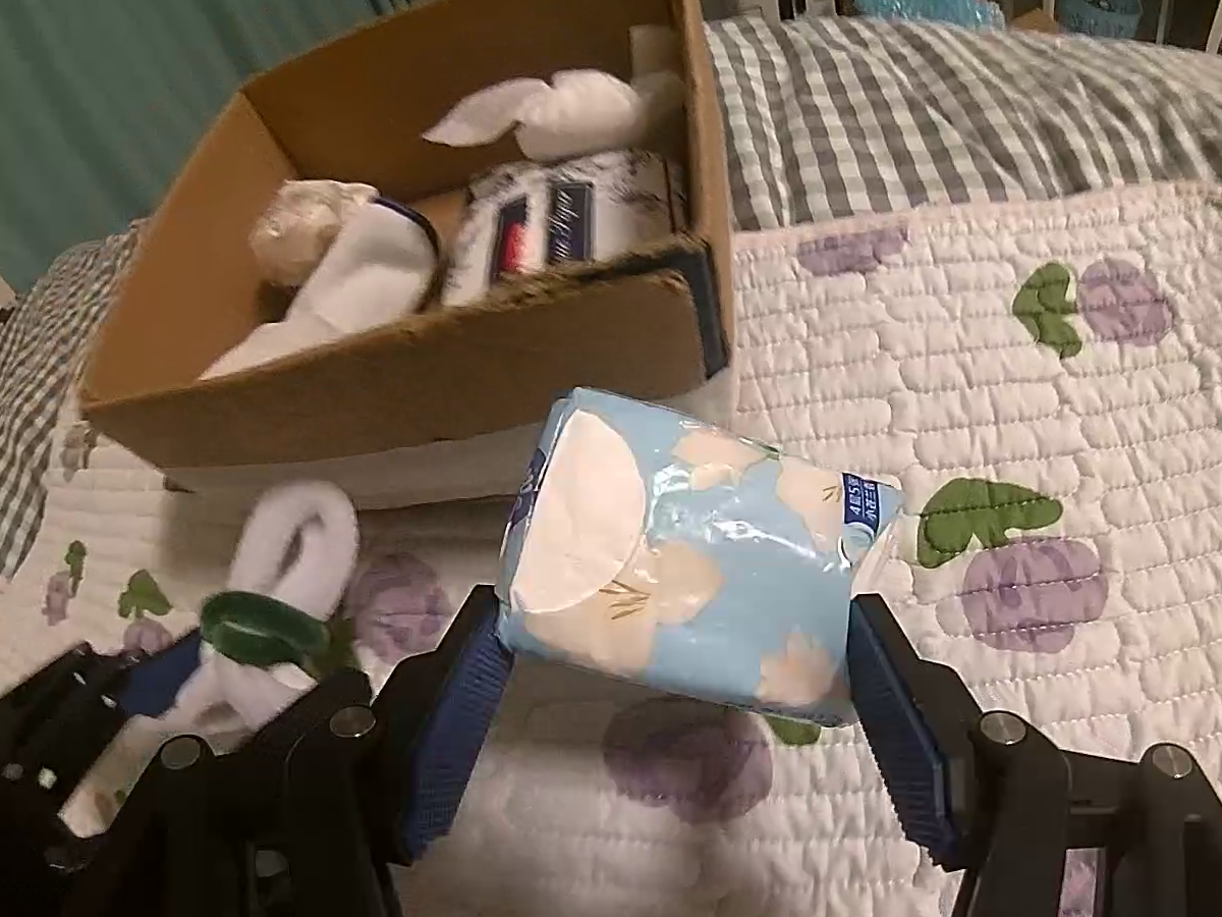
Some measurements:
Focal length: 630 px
Please work out how wide the light blue tissue pack is. I need it in cm. Number only.

6.0

Work out how far the light blue tissue pack seen at [690, 569] is from the white quilt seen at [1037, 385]. I need it in cm. Number only.

16.1

The white quilt and the light blue tissue pack: which of them is farther from the lens?

white quilt

